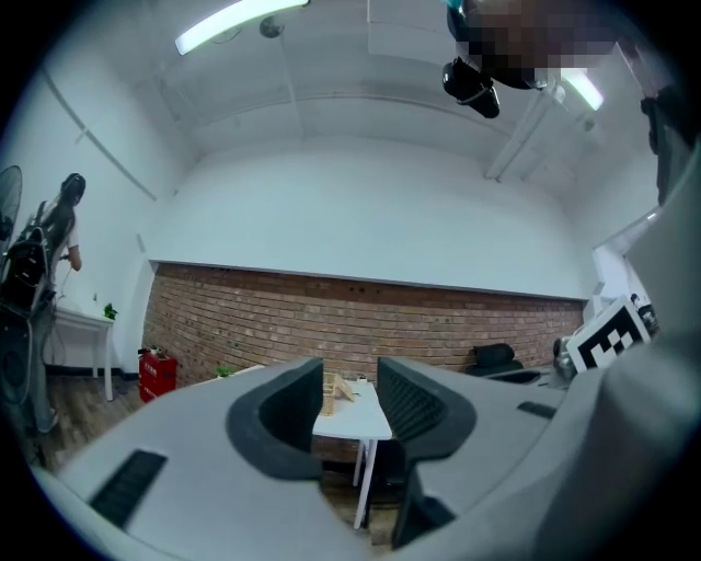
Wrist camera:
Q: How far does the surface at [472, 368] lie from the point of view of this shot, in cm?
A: 85.4 centimetres, roughly.
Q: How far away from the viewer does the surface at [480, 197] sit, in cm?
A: 114.7 centimetres.
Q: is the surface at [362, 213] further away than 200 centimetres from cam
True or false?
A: false
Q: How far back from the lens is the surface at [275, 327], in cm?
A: 107.0 centimetres from the camera.
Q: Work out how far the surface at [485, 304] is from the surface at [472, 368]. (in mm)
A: Close to 554 millimetres.
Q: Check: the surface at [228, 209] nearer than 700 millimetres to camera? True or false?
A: false
